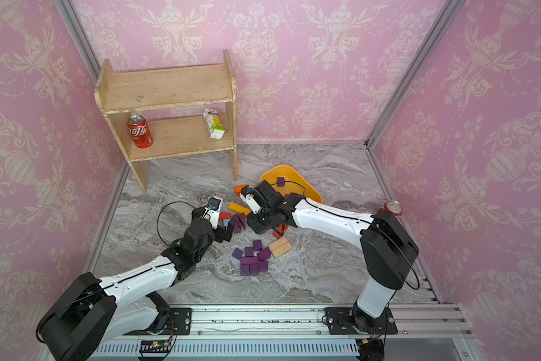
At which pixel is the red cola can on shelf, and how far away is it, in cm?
(137, 127), 84.0 cm
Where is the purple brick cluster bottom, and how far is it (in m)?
(254, 262), 0.856 m
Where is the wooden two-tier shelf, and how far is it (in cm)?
(172, 137), 95.9 cm
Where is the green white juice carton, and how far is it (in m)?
(213, 122), 0.924 m
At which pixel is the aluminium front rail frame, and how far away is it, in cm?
(218, 334), 74.1 cm
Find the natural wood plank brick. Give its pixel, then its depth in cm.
(278, 248), 88.3 cm
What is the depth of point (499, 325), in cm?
66.2
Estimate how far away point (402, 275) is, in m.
0.466
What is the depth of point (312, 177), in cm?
110.4
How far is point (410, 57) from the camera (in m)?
0.926
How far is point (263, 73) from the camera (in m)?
0.975
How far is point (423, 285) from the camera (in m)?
0.817
